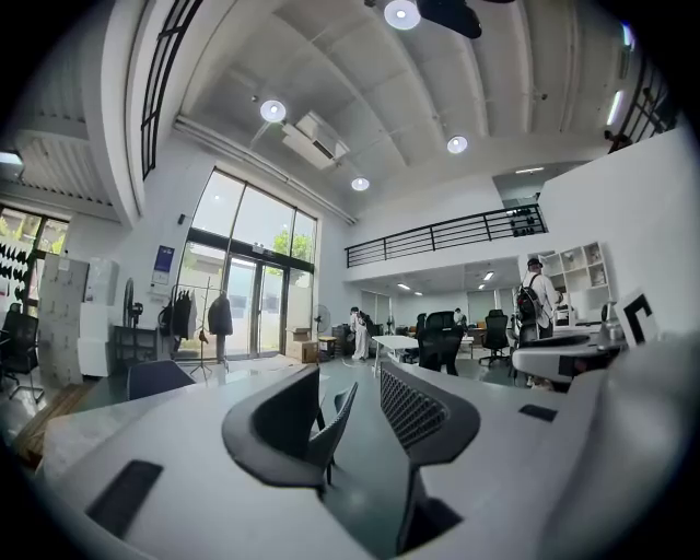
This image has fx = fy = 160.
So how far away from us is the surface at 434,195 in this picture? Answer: 4.62 m.
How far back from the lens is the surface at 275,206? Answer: 4.46 m.
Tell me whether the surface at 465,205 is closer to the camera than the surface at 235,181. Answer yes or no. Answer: No.
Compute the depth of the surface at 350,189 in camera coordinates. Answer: 5.98 m.
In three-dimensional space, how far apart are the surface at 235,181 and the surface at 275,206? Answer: 1.33 m.
